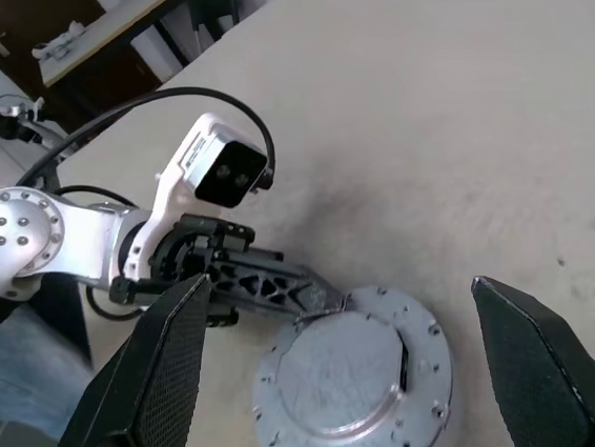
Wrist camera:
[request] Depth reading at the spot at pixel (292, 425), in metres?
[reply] The camera depth at the spot at pixel (292, 425) is 0.181m.
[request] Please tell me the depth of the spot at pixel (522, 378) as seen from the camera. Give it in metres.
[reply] The spot at pixel (522, 378) sits 0.079m from the camera.
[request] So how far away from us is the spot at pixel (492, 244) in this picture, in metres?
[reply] The spot at pixel (492, 244) lies at roughly 0.221m from the camera.
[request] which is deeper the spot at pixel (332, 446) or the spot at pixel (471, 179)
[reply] Between the spot at pixel (471, 179) and the spot at pixel (332, 446), the one that lies farther from the camera is the spot at pixel (471, 179).
